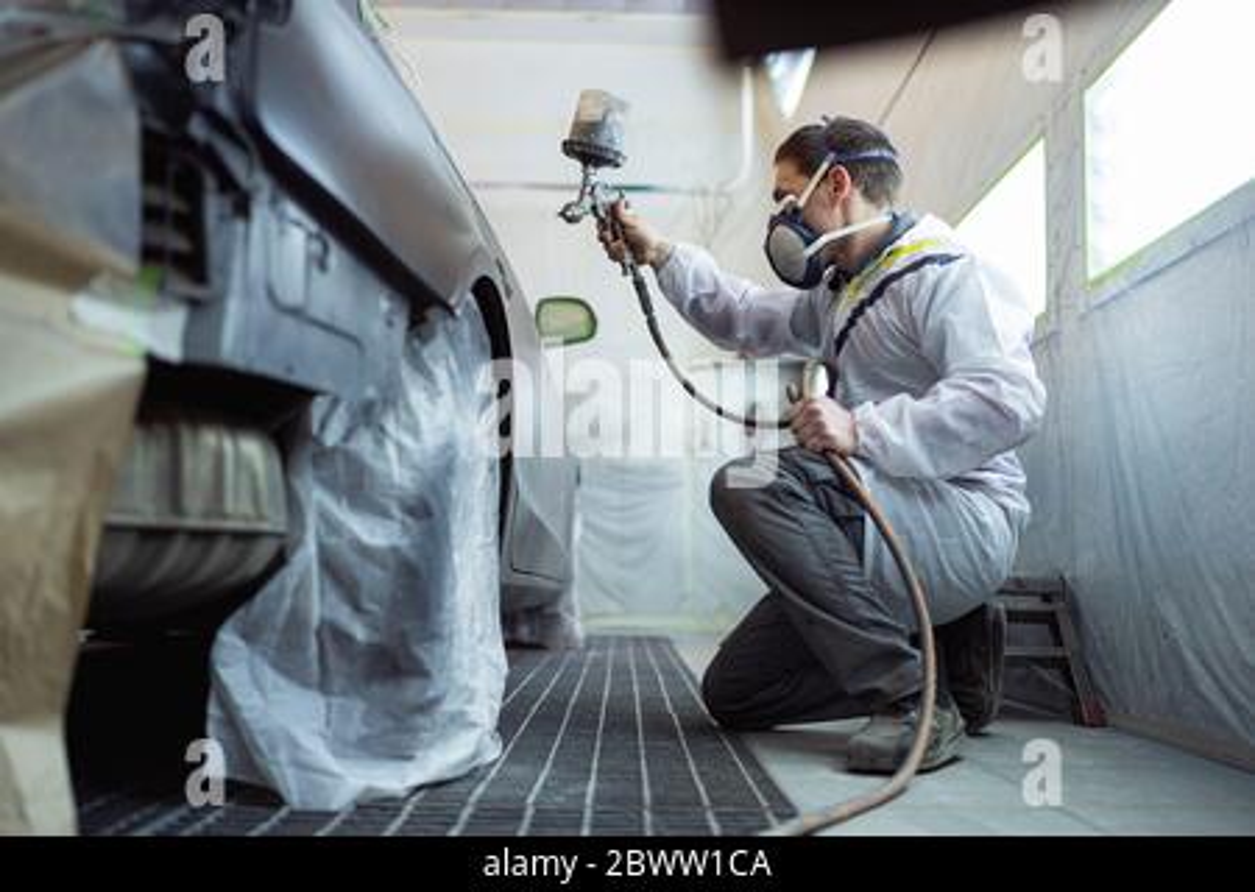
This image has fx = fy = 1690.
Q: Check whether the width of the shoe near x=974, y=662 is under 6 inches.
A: Yes.
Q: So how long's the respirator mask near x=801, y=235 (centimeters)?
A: 26.4 centimeters.
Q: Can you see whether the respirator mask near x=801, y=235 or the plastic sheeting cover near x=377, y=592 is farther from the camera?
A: The respirator mask.
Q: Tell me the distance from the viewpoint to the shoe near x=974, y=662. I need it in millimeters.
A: 2885 millimeters.
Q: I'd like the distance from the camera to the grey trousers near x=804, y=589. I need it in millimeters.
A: 2649 millimeters.
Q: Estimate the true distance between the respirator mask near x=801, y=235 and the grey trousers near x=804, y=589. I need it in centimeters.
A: 60.7 centimeters.
